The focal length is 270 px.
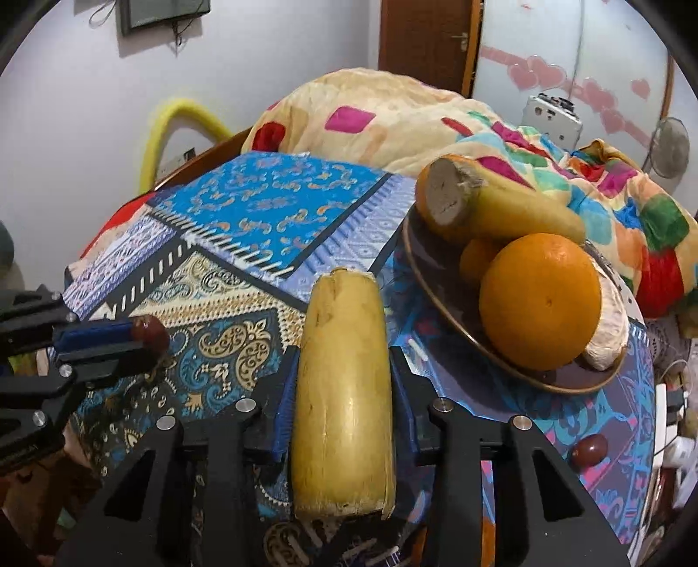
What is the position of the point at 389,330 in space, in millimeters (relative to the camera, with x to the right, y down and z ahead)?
(26, 22, 141)

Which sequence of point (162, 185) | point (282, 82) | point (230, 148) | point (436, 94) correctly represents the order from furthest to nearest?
point (282, 82), point (436, 94), point (230, 148), point (162, 185)

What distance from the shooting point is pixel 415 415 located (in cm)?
7.4

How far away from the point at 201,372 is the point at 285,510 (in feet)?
0.257

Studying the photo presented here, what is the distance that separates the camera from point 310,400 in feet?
0.284

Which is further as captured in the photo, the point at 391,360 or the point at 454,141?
the point at 454,141

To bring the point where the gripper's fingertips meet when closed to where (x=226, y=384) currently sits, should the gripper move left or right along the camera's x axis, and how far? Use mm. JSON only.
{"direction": "left", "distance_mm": 57}

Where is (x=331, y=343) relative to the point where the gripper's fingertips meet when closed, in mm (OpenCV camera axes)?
(-5, -16, -30)

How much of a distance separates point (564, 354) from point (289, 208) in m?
0.214

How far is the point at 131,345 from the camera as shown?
0.094 meters

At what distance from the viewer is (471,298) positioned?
0.140 m

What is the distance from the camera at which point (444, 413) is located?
0.071m

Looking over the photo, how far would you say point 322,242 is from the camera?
0.612 feet

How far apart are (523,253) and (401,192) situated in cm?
16.1

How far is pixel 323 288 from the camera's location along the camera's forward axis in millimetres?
124

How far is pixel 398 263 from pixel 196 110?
1.260m

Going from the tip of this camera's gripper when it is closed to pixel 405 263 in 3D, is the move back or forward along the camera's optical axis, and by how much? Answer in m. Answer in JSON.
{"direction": "forward", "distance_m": 0.043}

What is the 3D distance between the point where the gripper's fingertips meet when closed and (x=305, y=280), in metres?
0.059

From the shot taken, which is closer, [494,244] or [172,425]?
[172,425]

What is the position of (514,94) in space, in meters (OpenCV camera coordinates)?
(1.157, -1.296, 1.154)

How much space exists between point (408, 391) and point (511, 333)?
50 millimetres

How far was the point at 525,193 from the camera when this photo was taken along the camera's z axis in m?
0.100

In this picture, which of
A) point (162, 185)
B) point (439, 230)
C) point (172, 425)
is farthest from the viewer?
point (162, 185)

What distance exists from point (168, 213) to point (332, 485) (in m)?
0.264

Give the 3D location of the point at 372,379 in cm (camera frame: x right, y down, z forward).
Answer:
(1.1, 3.2, 9.1)

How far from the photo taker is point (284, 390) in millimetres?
86

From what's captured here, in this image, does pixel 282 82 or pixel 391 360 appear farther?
pixel 282 82
